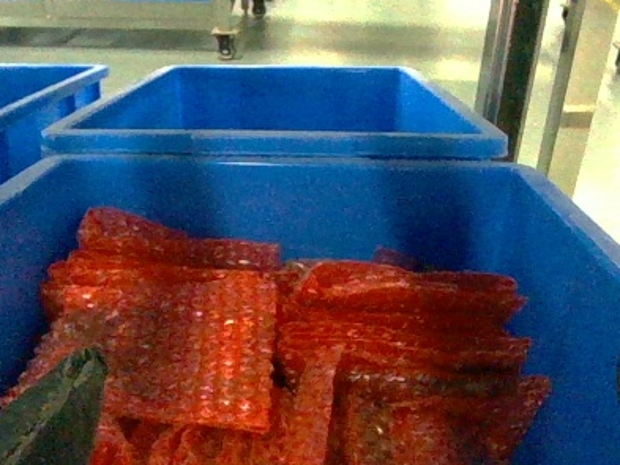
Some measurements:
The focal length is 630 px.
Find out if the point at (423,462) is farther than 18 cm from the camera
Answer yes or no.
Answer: yes
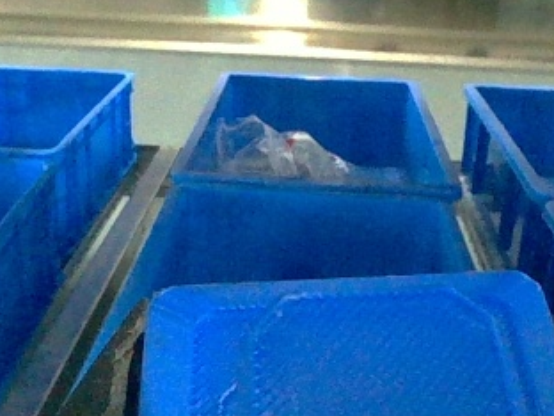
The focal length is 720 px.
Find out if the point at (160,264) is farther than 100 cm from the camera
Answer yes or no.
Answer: no
